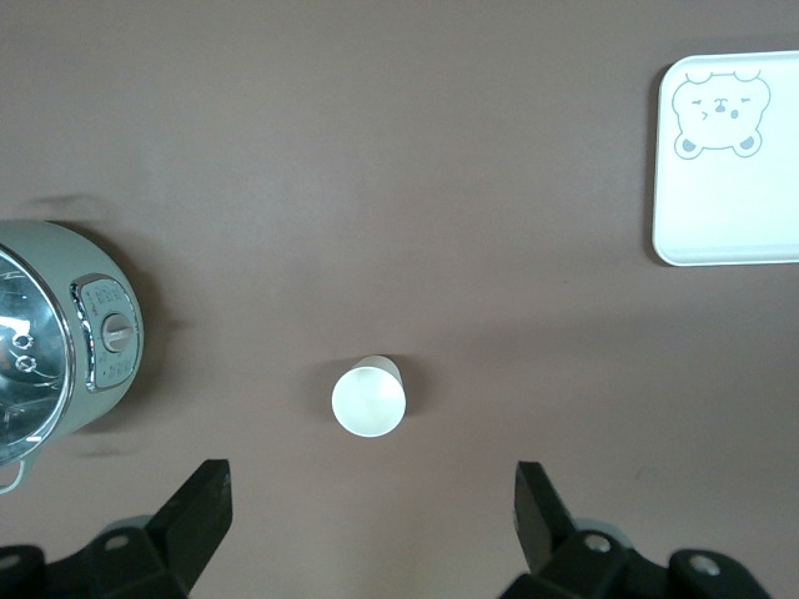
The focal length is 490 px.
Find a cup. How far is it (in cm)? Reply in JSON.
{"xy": [370, 393], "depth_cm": 50.0}
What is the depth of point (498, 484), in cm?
60.2
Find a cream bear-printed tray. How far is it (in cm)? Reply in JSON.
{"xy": [728, 115], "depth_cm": 52.0}
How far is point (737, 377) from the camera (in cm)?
56.9
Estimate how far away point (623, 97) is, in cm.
52.4
